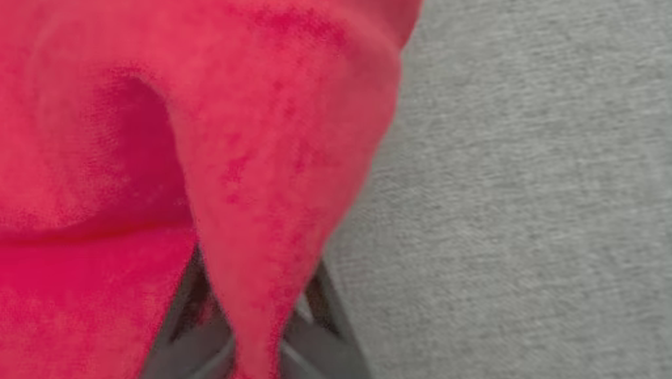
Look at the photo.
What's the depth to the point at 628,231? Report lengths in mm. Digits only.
137
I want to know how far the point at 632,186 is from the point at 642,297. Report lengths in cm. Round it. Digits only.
2
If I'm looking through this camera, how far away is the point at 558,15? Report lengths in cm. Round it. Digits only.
16
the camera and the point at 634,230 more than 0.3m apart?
no
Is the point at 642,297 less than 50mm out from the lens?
no
